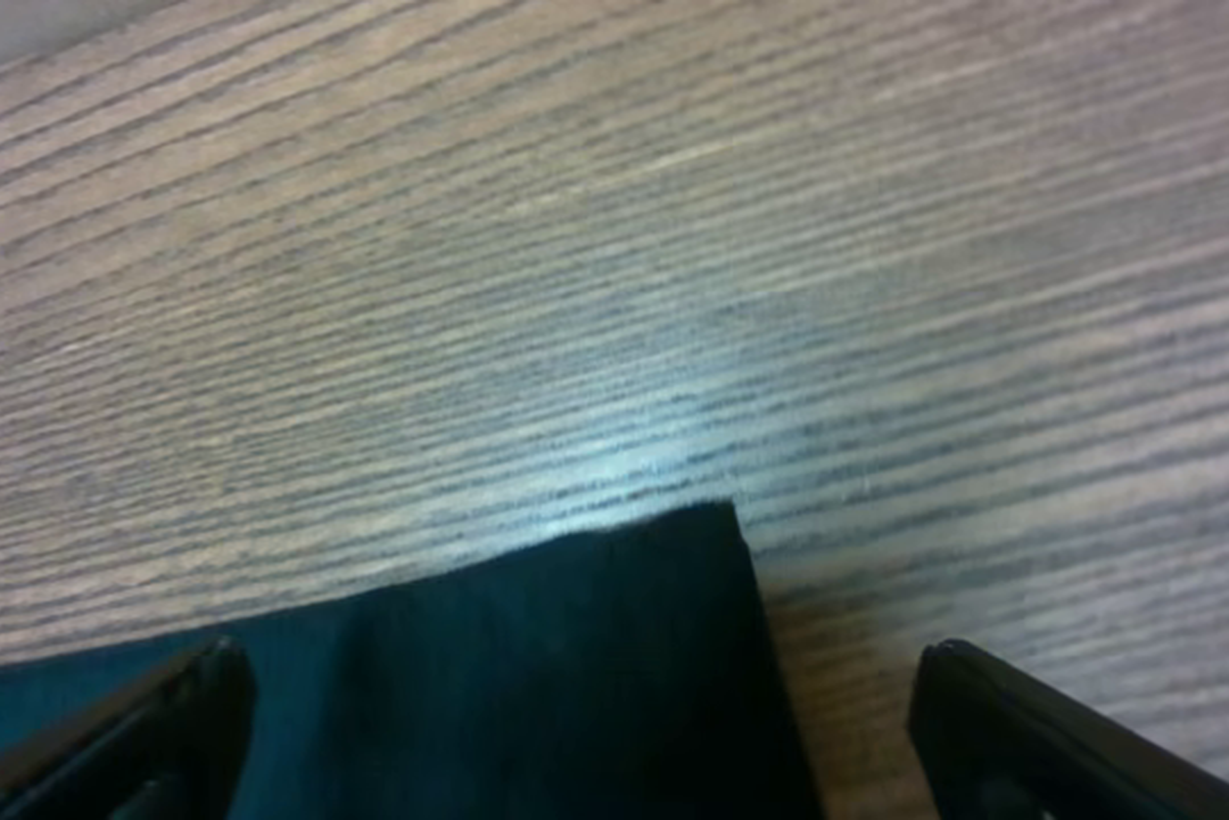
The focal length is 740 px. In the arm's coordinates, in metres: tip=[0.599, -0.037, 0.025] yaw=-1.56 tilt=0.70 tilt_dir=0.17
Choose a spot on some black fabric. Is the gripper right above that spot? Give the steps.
Black fabric: pixel (545, 684)
Going straight down, the gripper lands at: (603, 662)
Gap right in the image ≈ -0.010 m
Gap up in the image ≈ -0.003 m
Image right, in the arm's axes = (cos(yaw), sin(yaw)) = (cos(-1.56), sin(-1.56)) = (0.011, -1.000)
Image up, in the arm's axes = (-sin(yaw), cos(yaw)) = (1.000, 0.011)
Move = gap right · image right + gap up · image up = -0.010 · (0.011, -1.000) + (-0.003) · (1.000, 0.011) = (-0.003, 0.010) m
Goal = tip + move = (0.599, -0.037) + (-0.003, 0.010) = (0.596, -0.027) m
Distance to move = √((-0.003)² + 0.010²) = 0.010 m
Lined up (within 0.02 m)? 0.010 < 0.02, so yes
